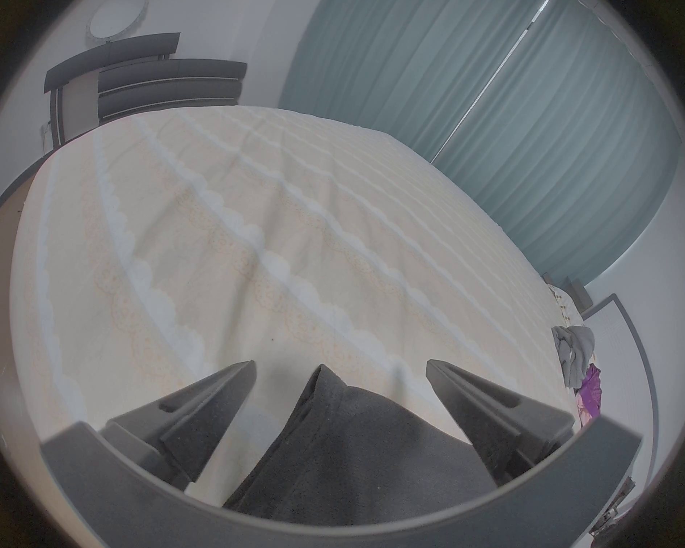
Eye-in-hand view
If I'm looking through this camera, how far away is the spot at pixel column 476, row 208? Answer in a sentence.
The camera is separated from the spot at pixel column 476, row 208 by 0.795 m.
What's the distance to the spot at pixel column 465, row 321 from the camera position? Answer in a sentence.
The range from the camera to the spot at pixel column 465, row 321 is 0.184 m.
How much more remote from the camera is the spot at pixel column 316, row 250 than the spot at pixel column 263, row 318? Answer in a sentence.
The depth of the spot at pixel column 316, row 250 minus the depth of the spot at pixel column 263, row 318 comes out to 0.047 m.
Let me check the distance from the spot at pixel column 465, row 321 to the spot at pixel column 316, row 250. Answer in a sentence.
From the spot at pixel column 465, row 321 to the spot at pixel column 316, row 250 it is 0.176 m.
